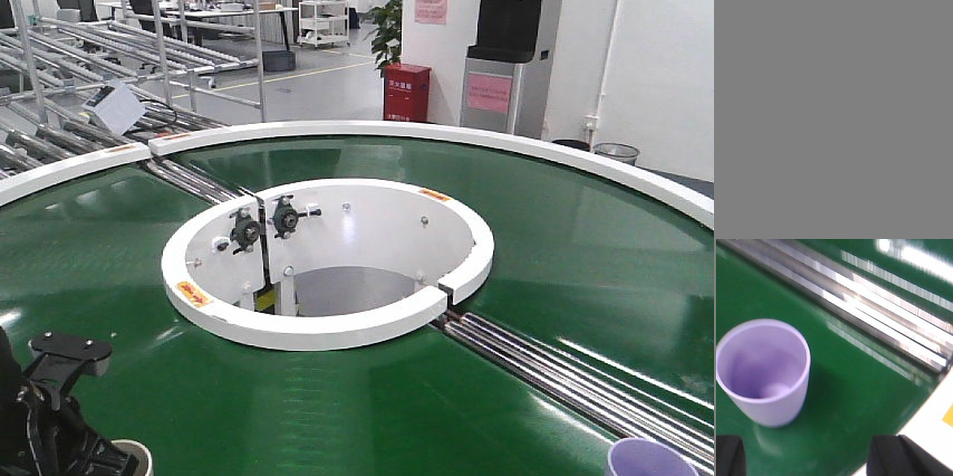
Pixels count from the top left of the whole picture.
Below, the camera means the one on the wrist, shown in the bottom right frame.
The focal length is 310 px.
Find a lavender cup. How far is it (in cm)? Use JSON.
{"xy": [762, 373], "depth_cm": 31.8}
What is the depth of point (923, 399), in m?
0.33
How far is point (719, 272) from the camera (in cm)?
42.6
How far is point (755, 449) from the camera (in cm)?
31.4
